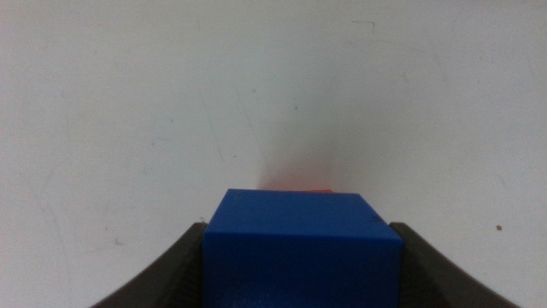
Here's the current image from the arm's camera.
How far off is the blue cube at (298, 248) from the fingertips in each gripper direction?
right by 1 mm; up by 2 mm; forward by 1 mm
